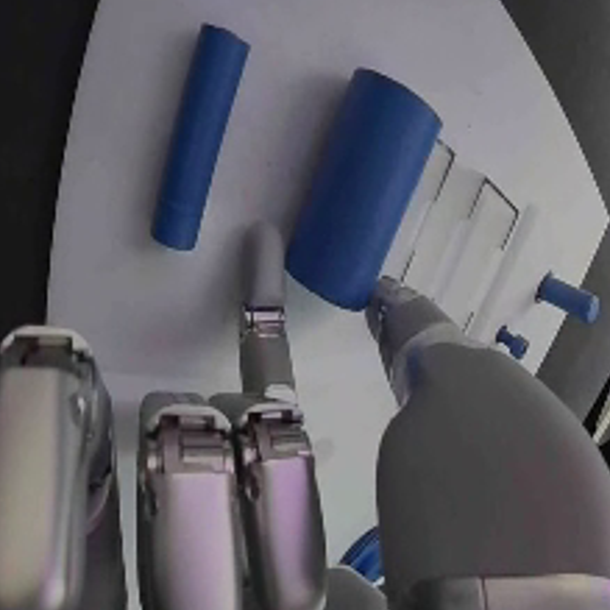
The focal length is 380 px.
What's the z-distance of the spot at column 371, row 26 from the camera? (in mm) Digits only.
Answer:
119
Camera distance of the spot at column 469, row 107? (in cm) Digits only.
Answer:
15.3
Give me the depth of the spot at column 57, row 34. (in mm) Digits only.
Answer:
81
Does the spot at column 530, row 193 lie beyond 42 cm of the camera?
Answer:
No.
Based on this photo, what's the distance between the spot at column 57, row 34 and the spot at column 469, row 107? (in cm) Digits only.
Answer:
15.9
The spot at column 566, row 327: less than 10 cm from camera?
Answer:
No.
